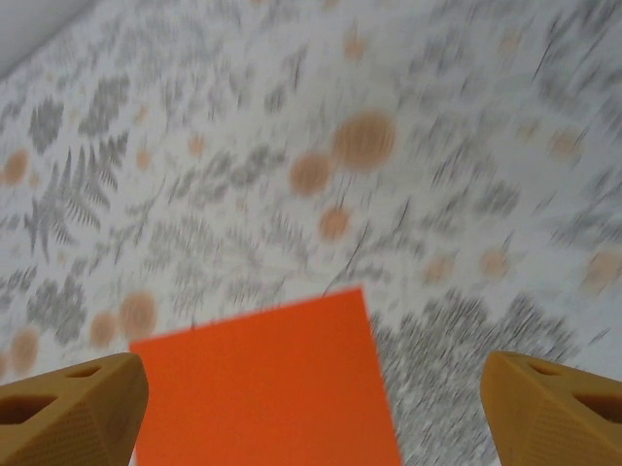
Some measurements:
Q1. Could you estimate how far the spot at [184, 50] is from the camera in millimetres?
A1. 325

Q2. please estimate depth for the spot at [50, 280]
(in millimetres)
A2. 352

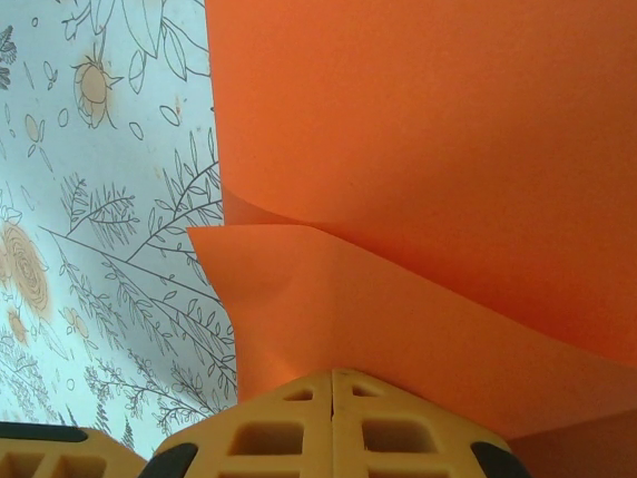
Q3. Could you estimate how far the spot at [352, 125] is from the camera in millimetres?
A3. 70

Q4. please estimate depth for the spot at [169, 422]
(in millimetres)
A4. 154

